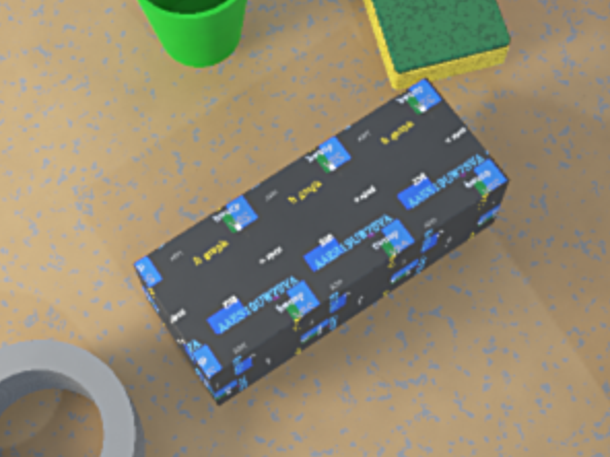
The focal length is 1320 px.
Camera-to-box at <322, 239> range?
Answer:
Depth: 72.6 cm.
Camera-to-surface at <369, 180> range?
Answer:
Depth: 73.7 cm.
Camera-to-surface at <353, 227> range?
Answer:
Depth: 72.8 cm.
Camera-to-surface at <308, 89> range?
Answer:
Depth: 83.7 cm.
